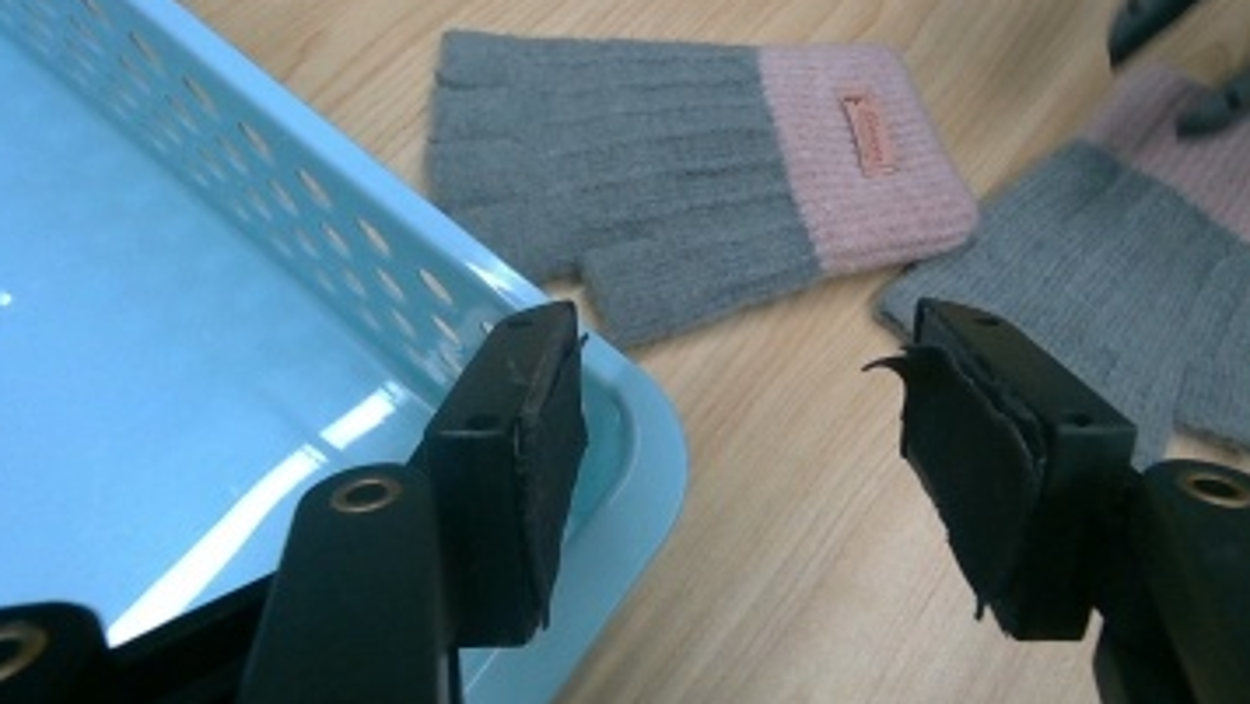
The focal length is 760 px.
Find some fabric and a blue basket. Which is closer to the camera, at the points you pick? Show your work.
Fabric: at (705, 173), depth ~ 22.2 cm
Blue basket: at (229, 306), depth ~ 19.6 cm
Comparison: 19.6 < 22.2
Closer to the camera: blue basket
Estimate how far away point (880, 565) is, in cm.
19.6
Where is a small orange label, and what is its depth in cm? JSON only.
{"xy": [859, 103], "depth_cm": 23.7}
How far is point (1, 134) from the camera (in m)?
0.206
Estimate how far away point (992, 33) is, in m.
0.284
